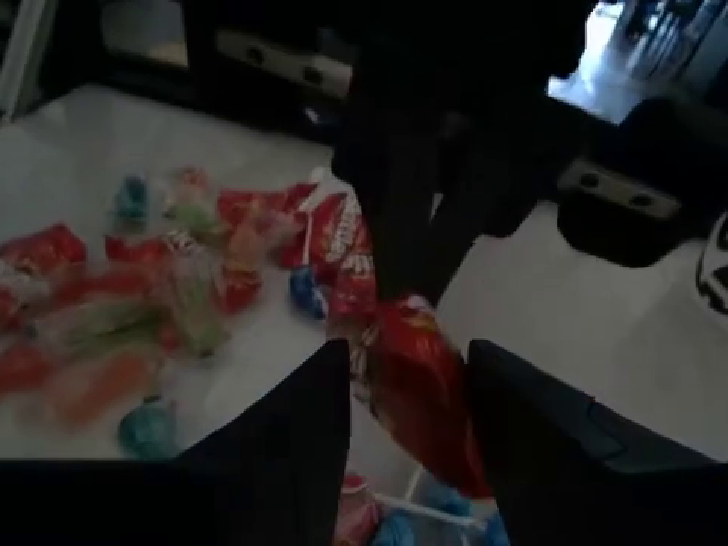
what is distance of the red packet located at (408, 372) to the camera
10.3 centimeters
Sideways distance, fingertips to the red packet located at (408, 372)?
left: 0.2 centimeters
